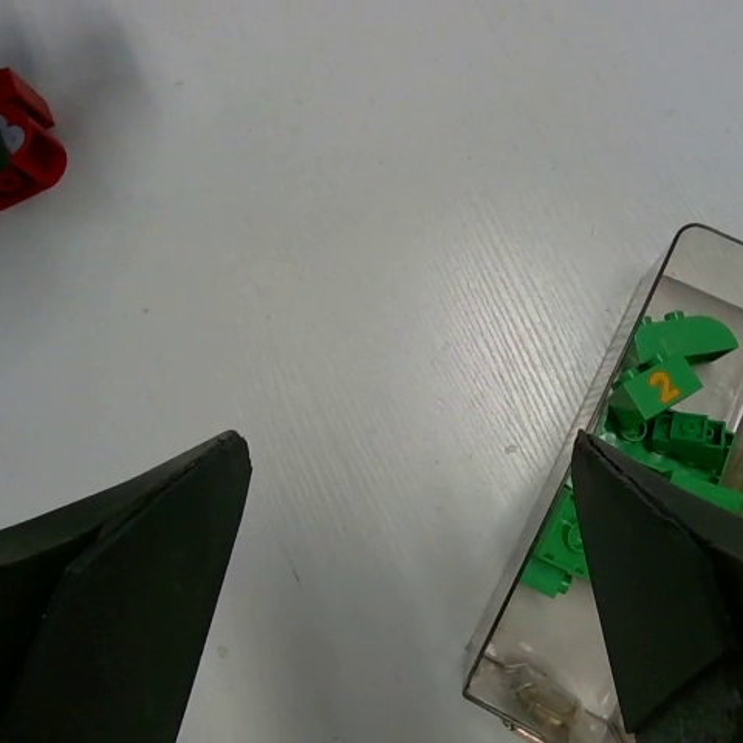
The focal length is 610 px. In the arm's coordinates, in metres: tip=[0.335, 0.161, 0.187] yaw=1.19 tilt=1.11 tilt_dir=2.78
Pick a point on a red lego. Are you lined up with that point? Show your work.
Red lego: at (23, 116)
Where the gripper would land if lowered straight down: (435, 483)
Gap right in the picture ≈ -0.233 m
Gap up in the picture ≈ 0.199 m
Picture right, in the arm's axes = (cos(yaw), sin(yaw)) = (cos(1.19), sin(1.19)) = (0.372, 0.928)
Picture up, in the arm's axes = (-sin(yaw), cos(yaw)) = (-0.928, 0.372)
Move = gap right × picture right + gap up × picture up = -0.233 × (0.372, 0.928) + 0.199 × (-0.928, 0.372) = (-0.271, -0.142) m
New position = tip + move = (0.335, 0.161) + (-0.271, -0.142) = (0.064, 0.019) m
Length of the move = √((-0.271)² + (-0.142)²) = 0.306 m
Lined up (within 0.02 m)? 0.306 ≥ 0.02, so no
